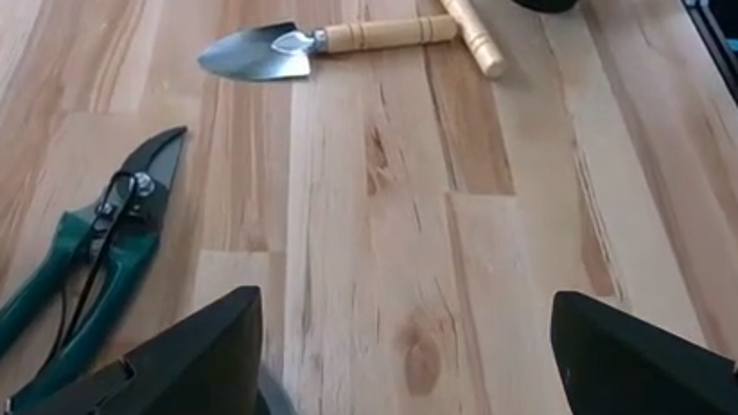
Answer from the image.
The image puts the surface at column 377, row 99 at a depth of 369 mm.
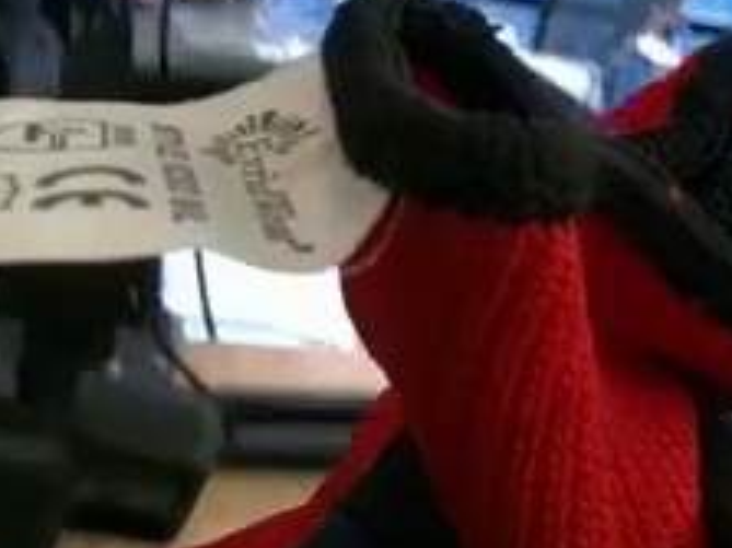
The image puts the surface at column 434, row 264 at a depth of 72 mm.
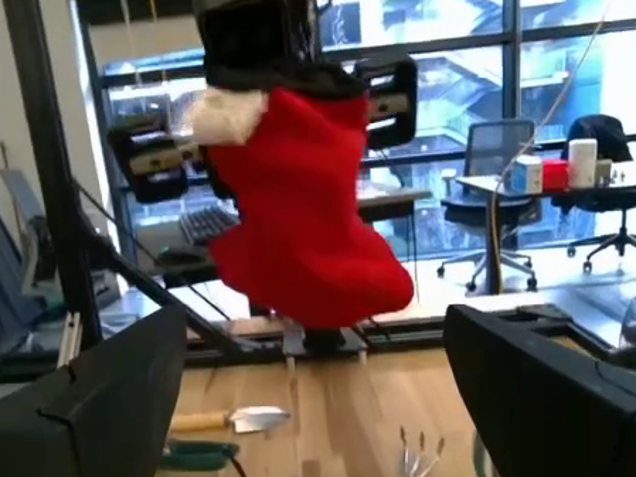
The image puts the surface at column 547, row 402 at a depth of 76 mm.
